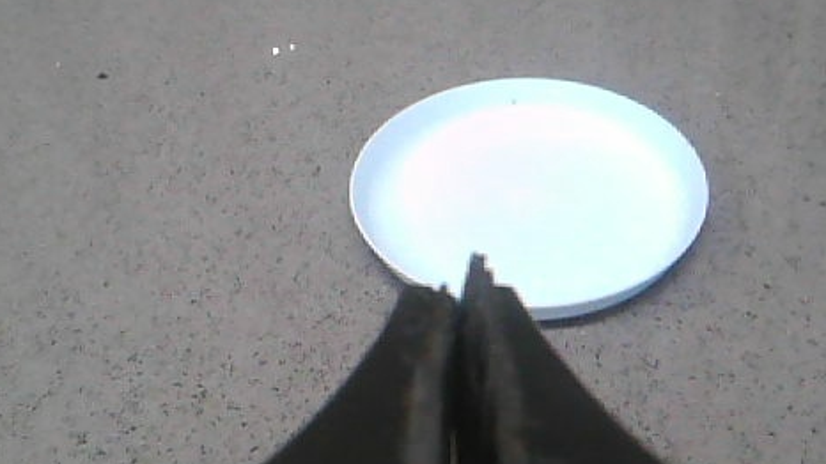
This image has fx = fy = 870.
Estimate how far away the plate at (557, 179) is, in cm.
46.6
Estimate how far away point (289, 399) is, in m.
0.373
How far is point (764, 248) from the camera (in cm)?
43.3
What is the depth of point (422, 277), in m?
0.415
